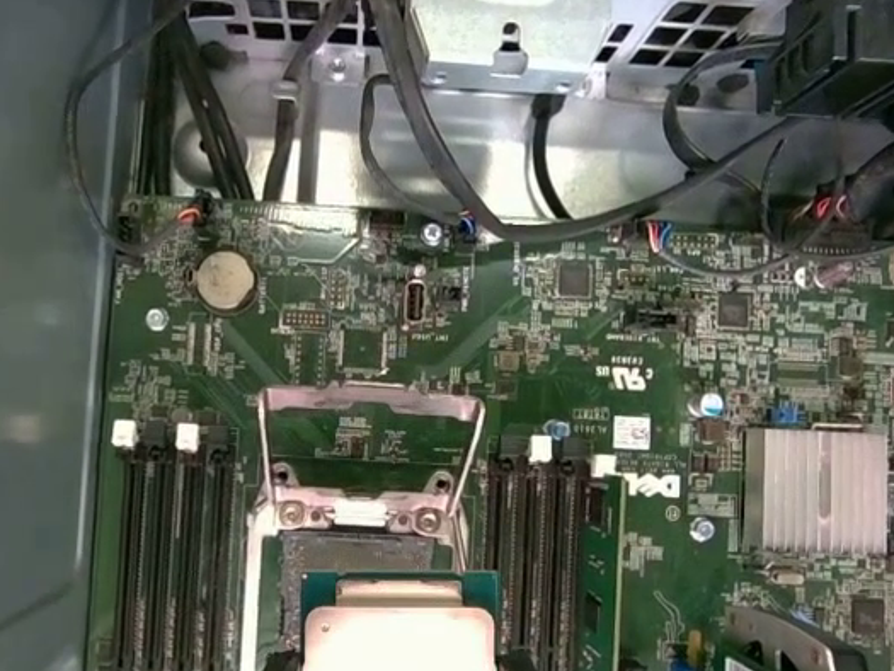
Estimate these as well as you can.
What's the distance between the round coin battery at [225, 280] and the green motherboard at [634, 319]? Measure in mm. approximately 142 mm
Can you estimate how wide the round coin battery actually is? Measure in mm. approximately 22 mm
Is the finned silver heatsink small enough across to fit a 30 mm opening? Write 1 for yes and 0 for no. 0
Work out how far the open socket at [366, 547] is from the finned silver heatsink at [814, 487]. Measure in mm. approximately 154 mm
At what distance from the camera does the green motherboard appear? Measure in mm. approximately 236 mm
